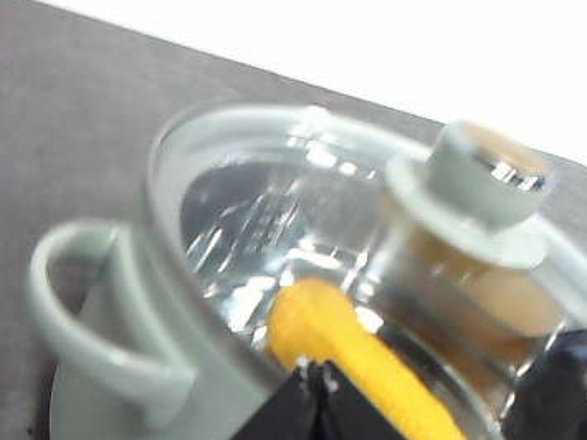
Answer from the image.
Compare the depth of the surface at <357, 164> and the steamer @ <131, 384>. Which is farther?

the surface at <357, 164>

What depth would a depth sensor at the camera report for the yellow-orange corn @ <371, 369>?

32.2 cm

Can you tell if the surface at <405, 308> is more than 57 cm away from the camera? (yes/no)

no

What's the camera's distance to the lid @ <553, 384>?

35.9 cm

Distance of the steamer @ <131, 384> relative to the yellow-orange corn @ <371, 369>?

13.5 cm

